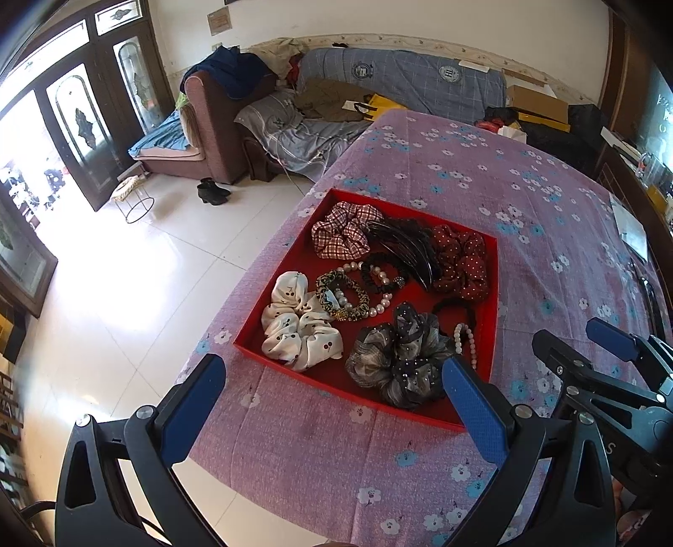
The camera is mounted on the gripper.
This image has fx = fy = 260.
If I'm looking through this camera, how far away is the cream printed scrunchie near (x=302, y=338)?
about 23.0 centimeters

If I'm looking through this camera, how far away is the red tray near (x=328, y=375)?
about 22.9 centimeters

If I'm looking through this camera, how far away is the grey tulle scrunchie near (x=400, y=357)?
about 20.3 centimeters

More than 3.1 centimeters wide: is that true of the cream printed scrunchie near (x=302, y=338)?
yes

